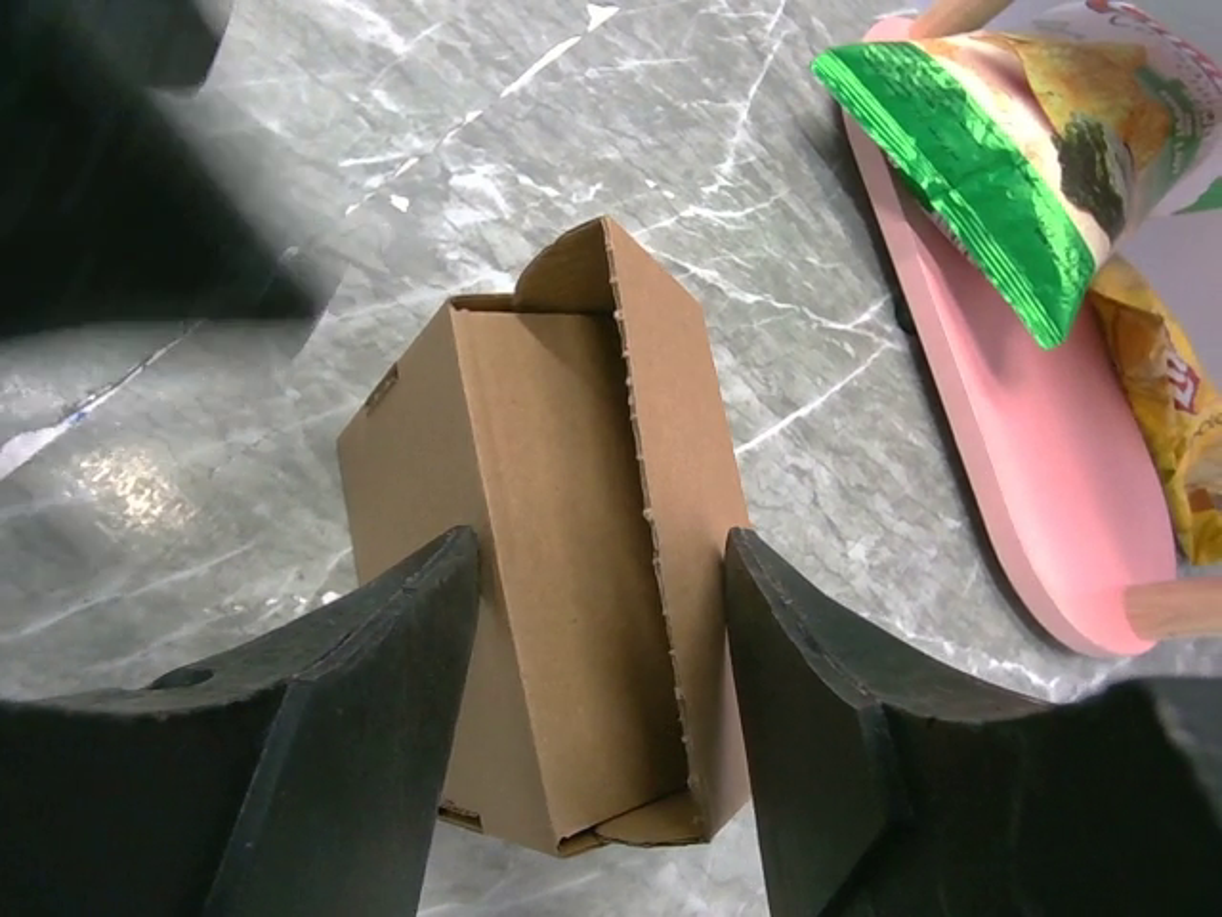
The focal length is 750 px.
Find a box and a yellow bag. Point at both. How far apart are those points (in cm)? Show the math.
Box: pixel (548, 419), depth ≈ 15.7 cm
Yellow bag: pixel (1177, 405), depth ≈ 47.4 cm
Offset in the image plane ≈ 36.9 cm
Depth offset = 47.4 - 15.7 = 31.7 cm
Total distance = √(offset in the image plane² + depth offset²) = √(36.9² + 31.7²) = 48.6 cm
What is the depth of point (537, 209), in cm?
30.2
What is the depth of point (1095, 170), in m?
0.350
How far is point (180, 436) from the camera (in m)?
0.211
